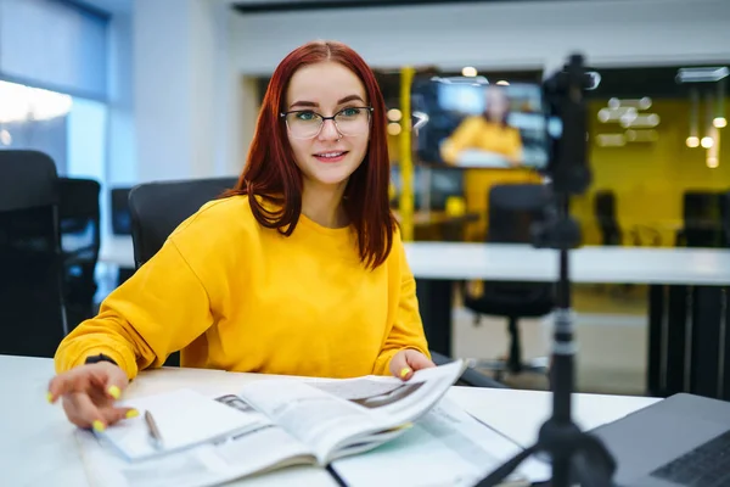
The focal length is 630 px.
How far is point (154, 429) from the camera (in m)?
0.787
